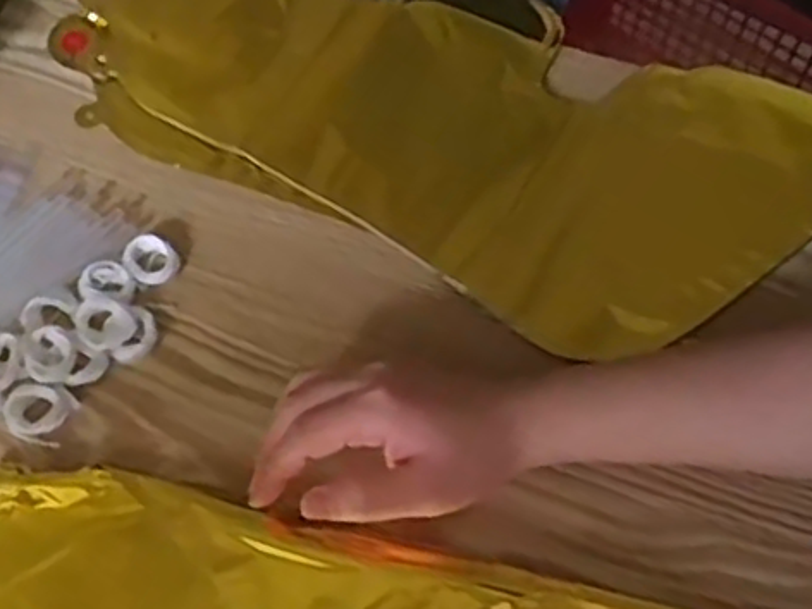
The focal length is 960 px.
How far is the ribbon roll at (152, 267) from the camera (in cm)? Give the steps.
Opposite edges: (132, 239), (168, 281)
True span ≈ 2.8 cm
Span in pixels = √((168 - 132)² + (281 - 239)²) = 55 px
Distance = focal length × true span / span in pixels = 960 × 2.8 / 55 = 48.9 cm
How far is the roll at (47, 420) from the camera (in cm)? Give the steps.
Opposite edges: (1, 407), (78, 407)
True span ≈ 3.7 cm
Span in pixels = 78 - 1 = 77 px
Distance = focal length × true span / span in pixels = 960 × 3.7 / 77 = 46.1 cm
